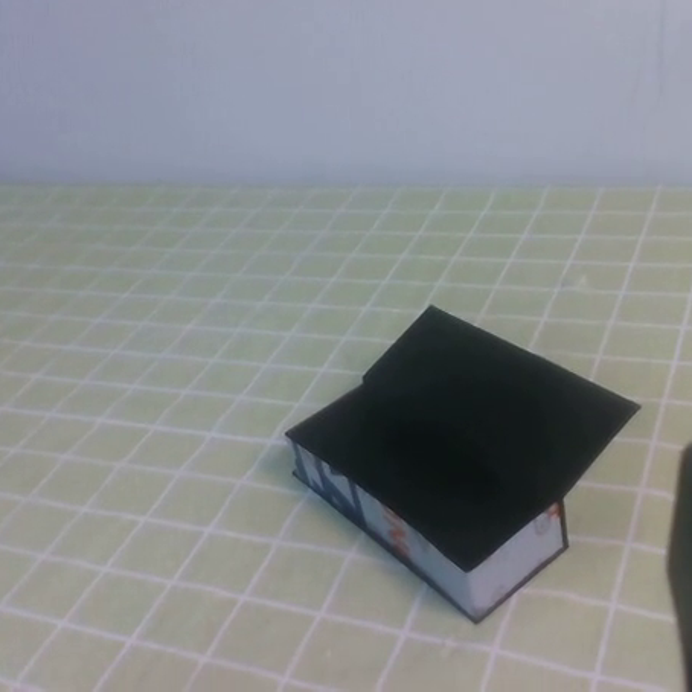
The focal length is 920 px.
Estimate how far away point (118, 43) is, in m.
0.928
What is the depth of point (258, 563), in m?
0.517
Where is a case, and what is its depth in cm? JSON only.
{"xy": [461, 445], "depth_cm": 50.1}
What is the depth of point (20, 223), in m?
0.999
